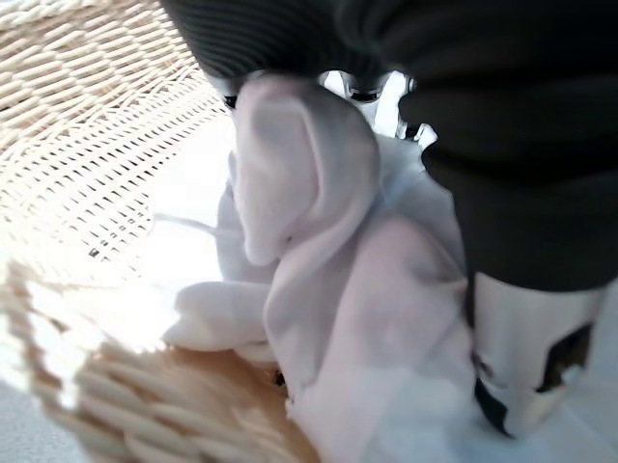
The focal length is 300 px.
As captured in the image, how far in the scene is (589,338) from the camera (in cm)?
7.0

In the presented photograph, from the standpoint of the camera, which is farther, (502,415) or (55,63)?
(55,63)

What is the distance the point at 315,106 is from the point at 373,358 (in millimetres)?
72

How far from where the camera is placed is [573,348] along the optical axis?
0.231 ft

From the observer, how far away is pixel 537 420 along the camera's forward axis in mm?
89

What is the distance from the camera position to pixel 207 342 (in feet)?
0.348

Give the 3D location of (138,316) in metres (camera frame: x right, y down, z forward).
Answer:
(-0.066, 0.025, 0.114)

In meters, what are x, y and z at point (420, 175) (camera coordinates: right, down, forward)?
(0.037, -0.026, 0.106)

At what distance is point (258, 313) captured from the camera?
10.6cm

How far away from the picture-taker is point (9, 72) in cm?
17.2

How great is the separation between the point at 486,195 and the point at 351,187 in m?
0.037

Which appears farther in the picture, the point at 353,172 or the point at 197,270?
the point at 197,270

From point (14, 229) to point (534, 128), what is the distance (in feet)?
0.700

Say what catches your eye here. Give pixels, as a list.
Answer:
- white garment (328, 289)

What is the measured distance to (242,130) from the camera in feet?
0.268

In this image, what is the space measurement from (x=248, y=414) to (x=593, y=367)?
123 mm

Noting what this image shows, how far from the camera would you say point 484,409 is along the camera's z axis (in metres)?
0.091
